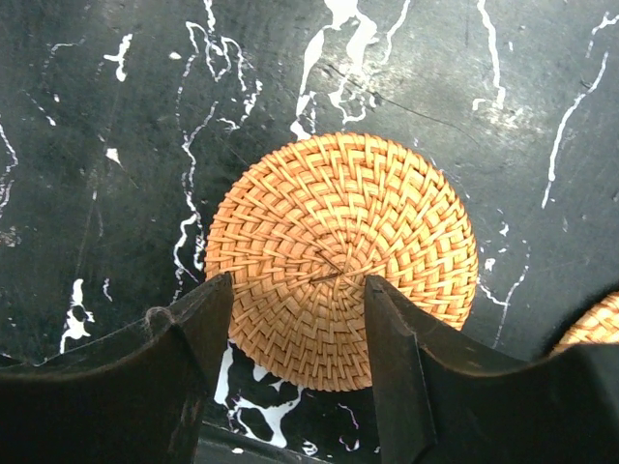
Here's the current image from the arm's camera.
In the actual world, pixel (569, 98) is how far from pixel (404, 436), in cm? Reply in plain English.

Close to 12.5 centimeters.

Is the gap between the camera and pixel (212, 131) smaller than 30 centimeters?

yes

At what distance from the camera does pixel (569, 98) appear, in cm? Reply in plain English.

Looks like 14.1 centimeters.

